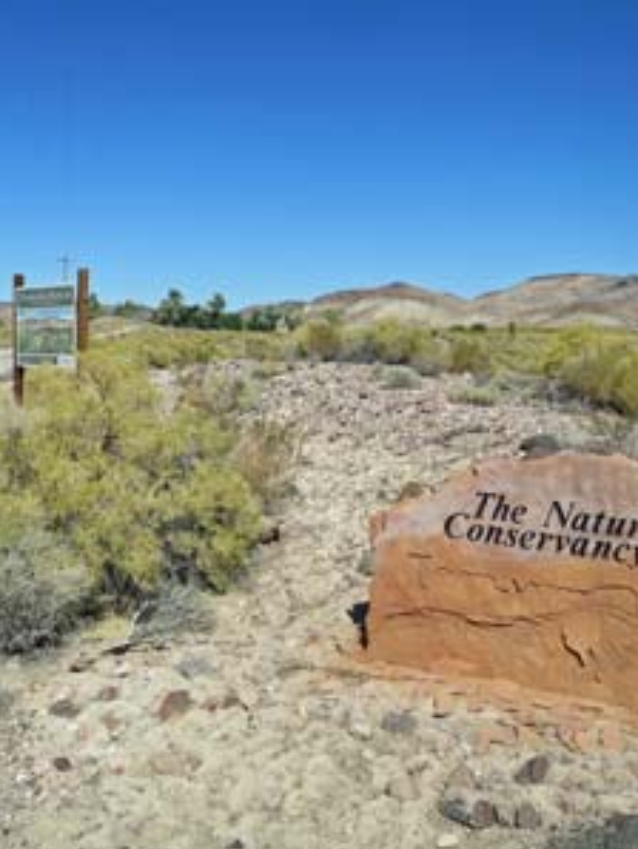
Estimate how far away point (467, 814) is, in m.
4.055
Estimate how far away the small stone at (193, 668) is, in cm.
569.5
